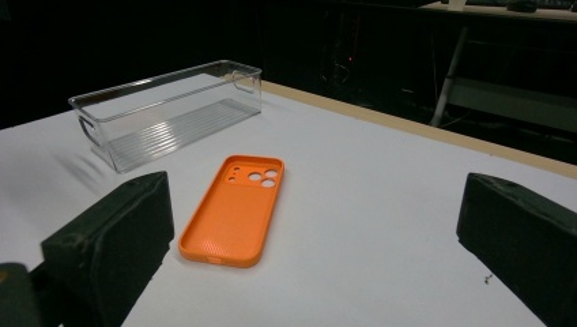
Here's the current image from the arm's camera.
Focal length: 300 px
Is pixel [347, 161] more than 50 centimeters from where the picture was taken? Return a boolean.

False

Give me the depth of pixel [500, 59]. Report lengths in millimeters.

1492 millimeters.

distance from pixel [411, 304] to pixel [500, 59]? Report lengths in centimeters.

172.5 centimeters.

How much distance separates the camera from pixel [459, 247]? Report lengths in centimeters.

27.3 centimeters.

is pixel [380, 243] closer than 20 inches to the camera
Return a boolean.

True

